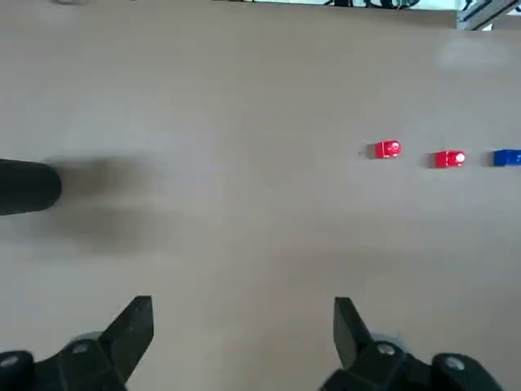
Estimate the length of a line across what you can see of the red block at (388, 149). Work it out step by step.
Physical size ~ 4.9 cm
Opposite edges: (374, 149), (400, 149)
Size in the image = 400 - 374 = 26 px
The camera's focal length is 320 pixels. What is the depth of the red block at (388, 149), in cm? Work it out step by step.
Depth = focal length * physical size / size in the image = 320 * 4.9 / 26 = 60.3 cm
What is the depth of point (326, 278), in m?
0.654
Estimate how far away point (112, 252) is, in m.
0.634
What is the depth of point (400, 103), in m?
0.640
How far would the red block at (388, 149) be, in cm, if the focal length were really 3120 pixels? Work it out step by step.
Depth = focal length * physical size / size in the image = 3120 * 4.9 / 26 = 588.0 cm
